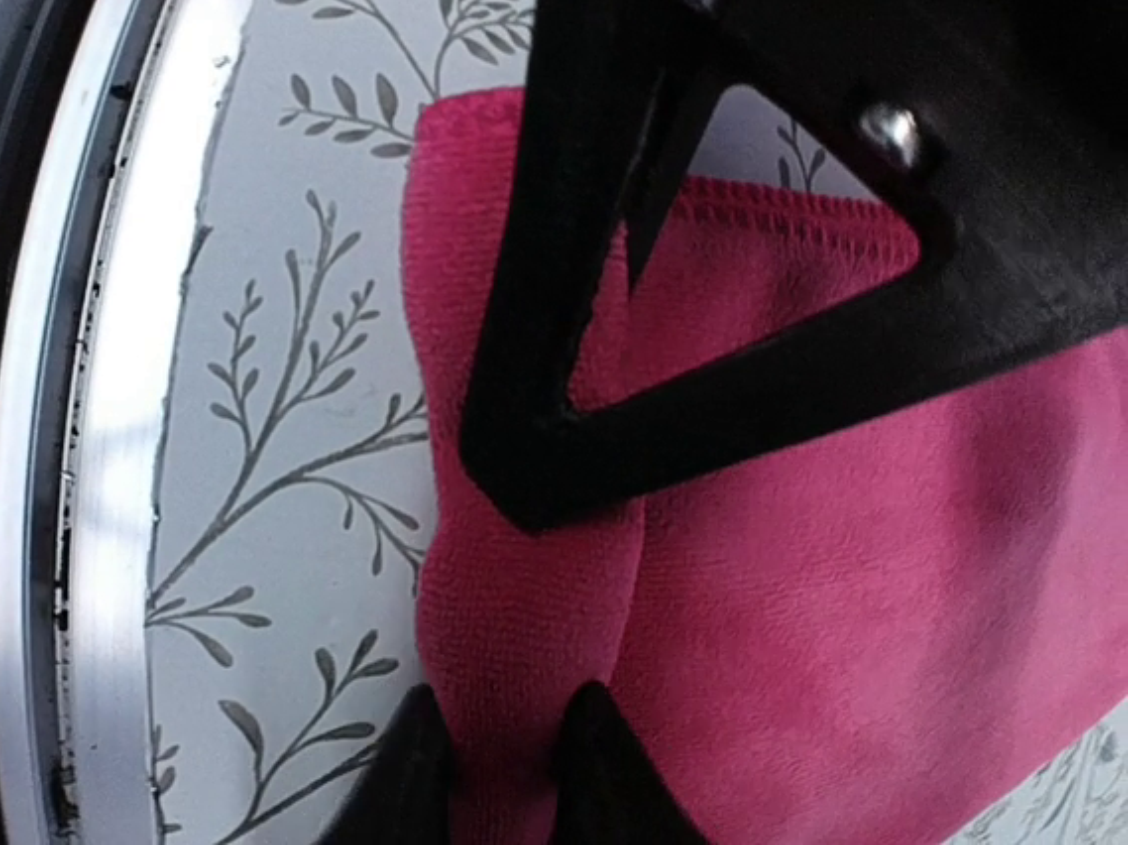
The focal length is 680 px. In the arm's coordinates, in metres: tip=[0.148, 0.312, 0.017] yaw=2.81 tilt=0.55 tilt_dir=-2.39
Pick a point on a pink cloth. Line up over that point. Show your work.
Pink cloth: pixel (847, 631)
Where the gripper would land: (506, 709)
Error right in the image ≈ 0.073 m
Error up in the image ≈ -0.002 m
Image right, in the arm's axes = (cos(yaw), sin(yaw)) = (cos(2.81), sin(2.81)) = (-0.946, 0.326)
Image up, in the arm's axes = (-sin(yaw), cos(yaw)) = (-0.326, -0.946)
Move = error right * image right + error up * image up = 0.073 * (-0.946, 0.326) + (-0.002) * (-0.326, -0.946) = (-0.068, 0.026) m
New position = tip + move = (0.148, 0.312) + (-0.068, 0.026) = (0.080, 0.338) m
Length of the move = sqrt((-0.068)^2 + 0.026^2) = 0.073 m
Lined up to begin with (within 0.02 m)? 0.073 >= 0.02, so no
